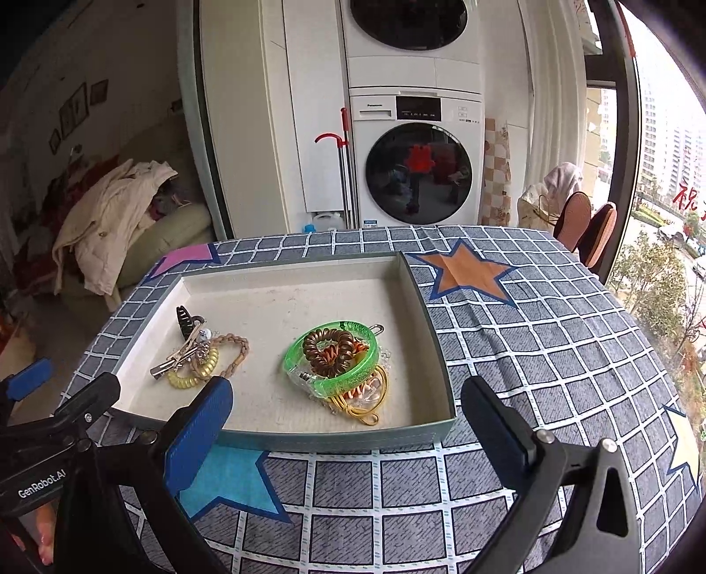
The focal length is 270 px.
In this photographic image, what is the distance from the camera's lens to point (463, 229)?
1.350ft

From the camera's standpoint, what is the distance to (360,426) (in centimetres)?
17.8

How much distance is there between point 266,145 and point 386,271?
32.18 inches

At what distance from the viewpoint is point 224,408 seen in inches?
3.81

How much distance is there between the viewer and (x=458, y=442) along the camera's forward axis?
159mm

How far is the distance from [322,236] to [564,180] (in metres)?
0.881

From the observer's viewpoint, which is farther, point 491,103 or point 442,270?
point 491,103

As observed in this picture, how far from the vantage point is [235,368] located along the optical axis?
0.733 ft

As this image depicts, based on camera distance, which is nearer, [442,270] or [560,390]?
[560,390]

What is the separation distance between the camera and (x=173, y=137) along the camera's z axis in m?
1.025

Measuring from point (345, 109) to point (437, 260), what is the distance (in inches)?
32.23

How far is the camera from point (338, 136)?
89.8 cm

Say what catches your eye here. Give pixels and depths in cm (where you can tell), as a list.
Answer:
- silver hair clip (177,356): 21.3 cm
- yellow spiral hair tie (194,375)
- brown spiral hair tie (329,349)
- tablecloth (552,336): 22.1 cm
- gold cord (360,413)
- braided brown bracelet (236,347)

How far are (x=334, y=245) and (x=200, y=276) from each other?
0.656 ft

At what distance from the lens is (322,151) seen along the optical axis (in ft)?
3.667

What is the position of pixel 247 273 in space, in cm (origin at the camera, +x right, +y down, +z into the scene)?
(-12.0, -3.5, 31.7)

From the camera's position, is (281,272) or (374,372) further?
(281,272)

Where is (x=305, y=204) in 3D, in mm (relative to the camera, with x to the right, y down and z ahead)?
(-203, -488, 1299)
